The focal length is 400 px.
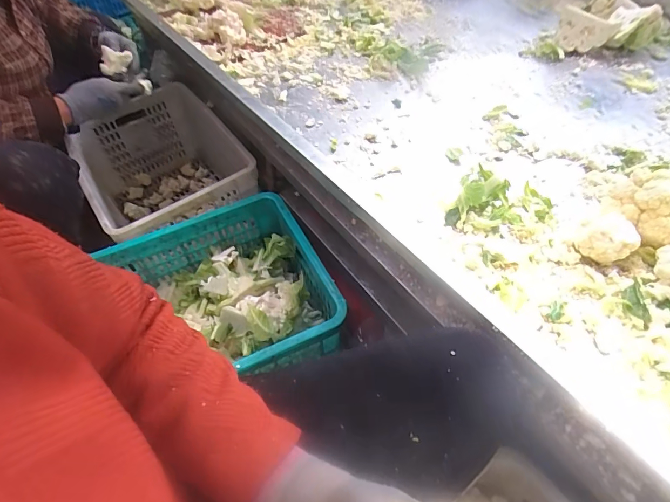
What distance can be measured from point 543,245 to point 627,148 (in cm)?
30.6

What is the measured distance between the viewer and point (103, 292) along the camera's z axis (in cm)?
28.2

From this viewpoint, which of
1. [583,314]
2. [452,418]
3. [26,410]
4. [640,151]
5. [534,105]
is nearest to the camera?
[26,410]

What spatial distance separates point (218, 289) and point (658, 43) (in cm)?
116.2

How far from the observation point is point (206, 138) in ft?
3.868

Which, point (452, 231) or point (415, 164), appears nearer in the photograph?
point (452, 231)

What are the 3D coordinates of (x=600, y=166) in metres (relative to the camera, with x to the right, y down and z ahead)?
(0.456, -0.146, 0.698)

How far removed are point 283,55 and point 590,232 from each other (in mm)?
806

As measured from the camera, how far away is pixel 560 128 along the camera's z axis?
77.3 centimetres

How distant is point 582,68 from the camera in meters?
0.923

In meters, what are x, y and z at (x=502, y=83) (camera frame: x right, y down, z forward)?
(0.368, -0.368, 0.883)

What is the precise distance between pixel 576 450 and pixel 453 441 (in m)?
0.145

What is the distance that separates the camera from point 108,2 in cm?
149.2

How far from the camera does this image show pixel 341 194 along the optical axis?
581 millimetres

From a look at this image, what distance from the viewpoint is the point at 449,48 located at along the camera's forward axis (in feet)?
3.351

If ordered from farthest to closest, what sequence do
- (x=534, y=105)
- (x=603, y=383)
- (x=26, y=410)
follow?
(x=534, y=105) > (x=603, y=383) > (x=26, y=410)

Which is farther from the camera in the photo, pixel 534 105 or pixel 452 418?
pixel 534 105

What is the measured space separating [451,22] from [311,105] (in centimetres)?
60.6

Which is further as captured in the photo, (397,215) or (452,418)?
(397,215)

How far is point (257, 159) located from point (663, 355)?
0.777 meters

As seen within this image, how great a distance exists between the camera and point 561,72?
91.5 cm

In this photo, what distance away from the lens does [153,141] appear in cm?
123.6

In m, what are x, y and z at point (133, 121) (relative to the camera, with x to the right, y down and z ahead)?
(-0.594, -0.382, 1.153)
